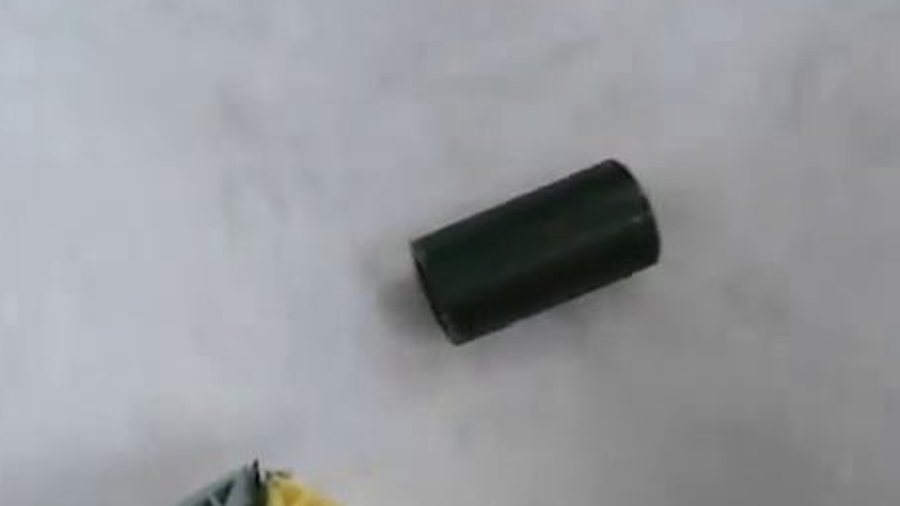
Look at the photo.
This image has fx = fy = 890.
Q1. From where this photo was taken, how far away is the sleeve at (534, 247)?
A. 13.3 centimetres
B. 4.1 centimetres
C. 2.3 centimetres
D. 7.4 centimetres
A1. A

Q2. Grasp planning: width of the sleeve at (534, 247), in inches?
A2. 0.7 inches

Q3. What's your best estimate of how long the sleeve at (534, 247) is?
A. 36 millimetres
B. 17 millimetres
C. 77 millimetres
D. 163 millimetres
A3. A

